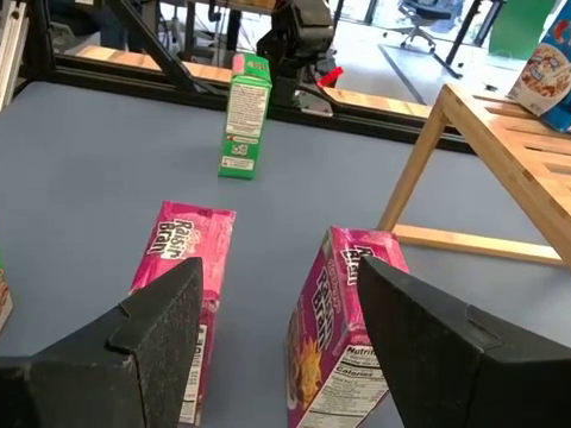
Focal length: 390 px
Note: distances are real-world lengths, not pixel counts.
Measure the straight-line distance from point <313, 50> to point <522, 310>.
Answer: Approximately 403 mm.
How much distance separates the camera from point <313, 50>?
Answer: Approximately 548 mm.
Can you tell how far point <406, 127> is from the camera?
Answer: Approximately 642 mm.
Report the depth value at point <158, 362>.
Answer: It's roughly 66 mm from the lens.
